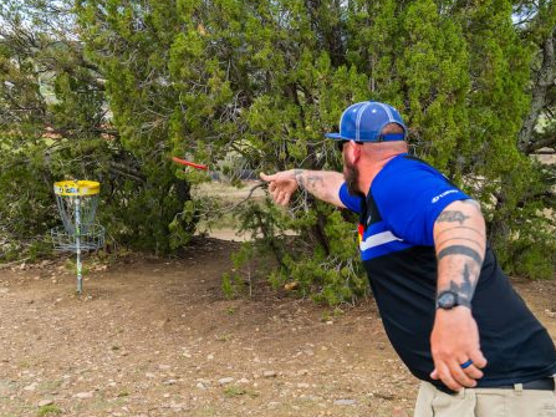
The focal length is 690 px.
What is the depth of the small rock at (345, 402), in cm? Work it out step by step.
Edges: (333, 402), (355, 402)
Actual size ~ 14.0 cm
Size in the image = 355 - 333 = 22 px
Distance from the camera = focal length * actual size / size in the image = 690 * 14.0 / 22 = 439.1 cm
